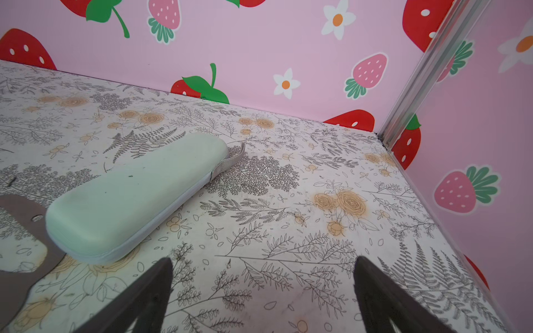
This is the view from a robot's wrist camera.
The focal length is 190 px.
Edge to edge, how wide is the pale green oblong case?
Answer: approx. 2.7 inches
